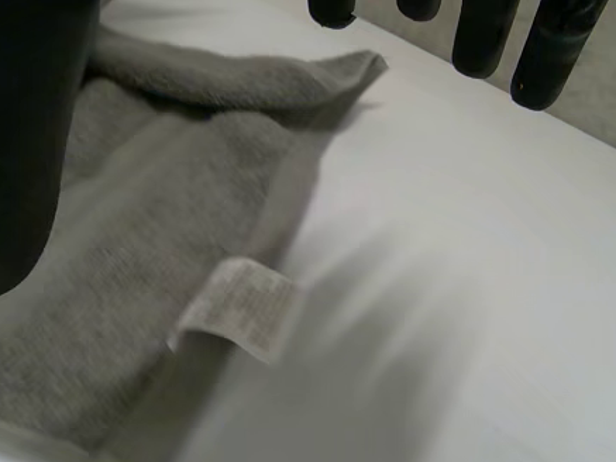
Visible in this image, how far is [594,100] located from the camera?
2.118 feet

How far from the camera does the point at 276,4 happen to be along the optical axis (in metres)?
0.704

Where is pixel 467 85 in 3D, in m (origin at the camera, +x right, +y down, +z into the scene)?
(0.189, -0.173, 0.655)

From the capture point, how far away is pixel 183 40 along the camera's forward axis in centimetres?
56.1

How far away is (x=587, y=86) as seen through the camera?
0.644 metres

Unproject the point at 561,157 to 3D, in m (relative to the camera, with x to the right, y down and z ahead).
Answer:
(0.259, -0.076, 0.564)

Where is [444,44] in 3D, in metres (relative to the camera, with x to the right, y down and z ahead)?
(0.177, -0.241, 0.711)

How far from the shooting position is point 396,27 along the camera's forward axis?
2.419ft

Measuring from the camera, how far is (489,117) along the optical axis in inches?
23.12

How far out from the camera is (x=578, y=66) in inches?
25.21

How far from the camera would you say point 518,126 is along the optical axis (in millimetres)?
596

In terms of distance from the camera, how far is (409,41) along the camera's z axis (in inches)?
28.88
